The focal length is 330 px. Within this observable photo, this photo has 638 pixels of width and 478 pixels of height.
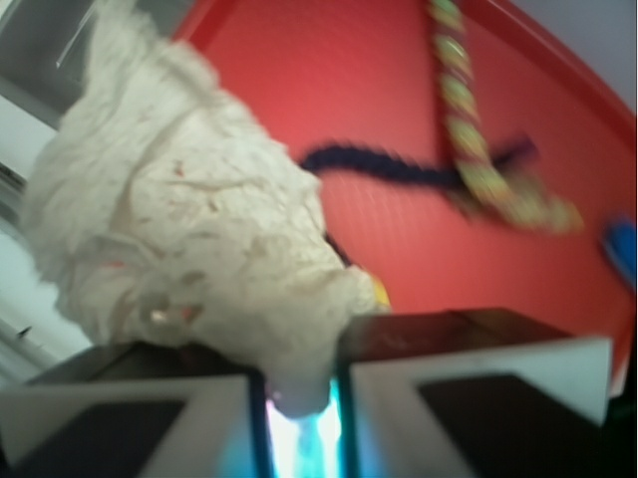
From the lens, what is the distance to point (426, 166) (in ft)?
0.675

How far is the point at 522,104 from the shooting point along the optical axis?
20.6 cm

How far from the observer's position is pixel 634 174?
21.1 centimetres

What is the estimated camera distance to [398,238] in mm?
211

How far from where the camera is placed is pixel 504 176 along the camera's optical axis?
20.4 cm

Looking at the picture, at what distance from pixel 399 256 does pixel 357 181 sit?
5.5cm

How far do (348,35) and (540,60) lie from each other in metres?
0.130

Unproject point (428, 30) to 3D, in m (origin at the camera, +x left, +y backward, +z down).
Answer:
(-0.081, -0.204, -0.139)

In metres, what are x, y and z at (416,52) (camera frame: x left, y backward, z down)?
(-0.073, -0.205, -0.123)

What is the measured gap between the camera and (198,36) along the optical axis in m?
0.200

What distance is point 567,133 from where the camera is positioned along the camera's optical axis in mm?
208

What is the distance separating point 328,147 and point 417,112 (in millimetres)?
62

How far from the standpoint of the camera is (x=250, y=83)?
20.4 centimetres

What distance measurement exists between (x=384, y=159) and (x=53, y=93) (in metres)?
0.236

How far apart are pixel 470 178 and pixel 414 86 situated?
0.226 ft

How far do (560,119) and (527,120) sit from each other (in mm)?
26

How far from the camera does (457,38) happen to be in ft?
0.664

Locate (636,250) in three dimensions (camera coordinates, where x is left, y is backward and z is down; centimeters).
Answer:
(-23.0, -20.2, 0.5)
